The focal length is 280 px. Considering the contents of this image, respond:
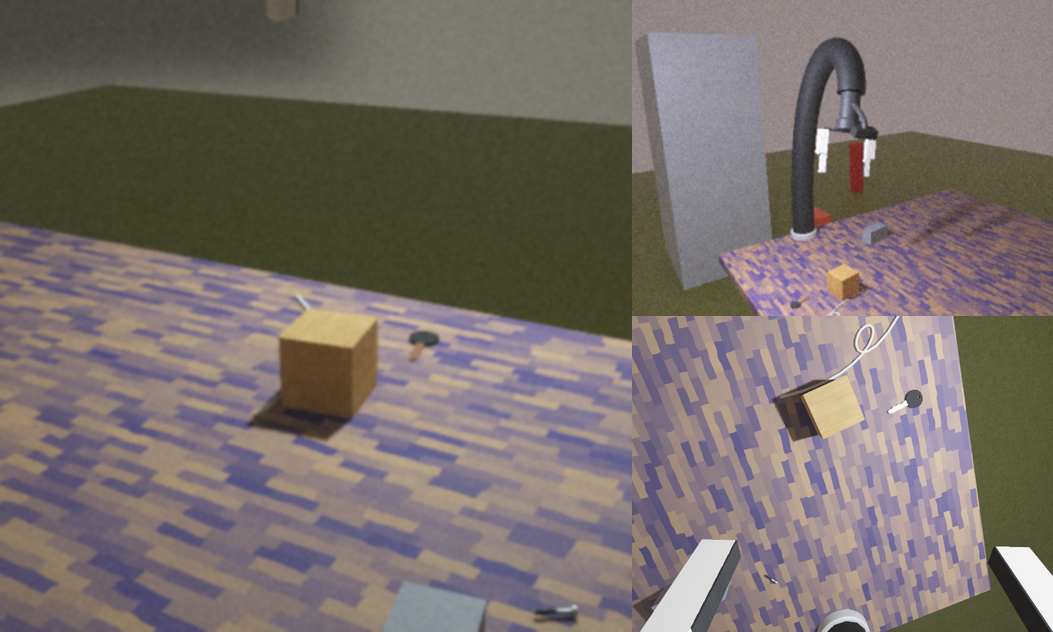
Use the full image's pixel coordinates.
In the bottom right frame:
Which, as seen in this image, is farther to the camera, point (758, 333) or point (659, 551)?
point (659, 551)

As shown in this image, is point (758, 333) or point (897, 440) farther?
point (897, 440)

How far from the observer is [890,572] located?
0.48 m

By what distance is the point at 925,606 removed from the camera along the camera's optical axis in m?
0.51

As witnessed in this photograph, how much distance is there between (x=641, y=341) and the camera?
338mm

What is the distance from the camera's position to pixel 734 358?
1.187 feet

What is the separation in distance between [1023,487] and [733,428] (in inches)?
52.65

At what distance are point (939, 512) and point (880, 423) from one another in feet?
0.60

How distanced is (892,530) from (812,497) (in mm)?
146

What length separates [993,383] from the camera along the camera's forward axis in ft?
3.74

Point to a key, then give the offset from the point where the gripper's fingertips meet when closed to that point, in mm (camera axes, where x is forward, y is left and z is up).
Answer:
(909, 401), offset (299, -91, 140)

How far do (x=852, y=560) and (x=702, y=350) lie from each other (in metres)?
0.37

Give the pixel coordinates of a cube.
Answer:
(832, 407)

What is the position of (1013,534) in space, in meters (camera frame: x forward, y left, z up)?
(1.335, -0.814, -0.286)

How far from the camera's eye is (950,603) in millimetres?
523

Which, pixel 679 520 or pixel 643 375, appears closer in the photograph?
pixel 643 375

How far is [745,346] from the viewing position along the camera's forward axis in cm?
36.1

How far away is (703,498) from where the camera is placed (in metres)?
0.39

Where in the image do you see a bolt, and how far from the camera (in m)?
(770, 579), 0.436 m

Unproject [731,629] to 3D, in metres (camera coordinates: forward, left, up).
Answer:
(0.446, 0.176, -0.246)
